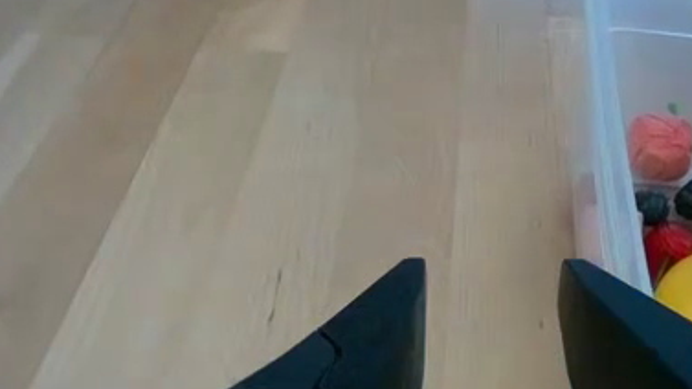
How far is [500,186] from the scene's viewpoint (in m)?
0.274

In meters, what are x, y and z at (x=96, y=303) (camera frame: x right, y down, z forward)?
(-0.095, 0.042, 0.245)

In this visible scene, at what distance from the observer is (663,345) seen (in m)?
0.067

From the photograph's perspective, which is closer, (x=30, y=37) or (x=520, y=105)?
(x=520, y=105)

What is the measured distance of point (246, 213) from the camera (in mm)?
269

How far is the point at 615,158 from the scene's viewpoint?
0.679 ft

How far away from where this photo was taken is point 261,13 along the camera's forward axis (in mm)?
356

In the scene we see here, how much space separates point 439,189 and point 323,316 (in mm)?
81

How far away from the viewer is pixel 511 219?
0.263 meters

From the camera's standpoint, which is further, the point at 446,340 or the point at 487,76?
the point at 487,76

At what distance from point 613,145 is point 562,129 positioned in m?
0.087

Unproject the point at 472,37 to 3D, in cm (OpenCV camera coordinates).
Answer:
(7.5, -9.2, 34.0)

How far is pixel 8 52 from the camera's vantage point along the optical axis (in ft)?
1.110

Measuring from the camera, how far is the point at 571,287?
91 mm

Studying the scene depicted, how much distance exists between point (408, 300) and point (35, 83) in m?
0.297

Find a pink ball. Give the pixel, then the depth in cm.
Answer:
(661, 144), 26.7 cm

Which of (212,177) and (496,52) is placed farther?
(496,52)

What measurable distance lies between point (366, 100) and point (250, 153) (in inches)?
2.61
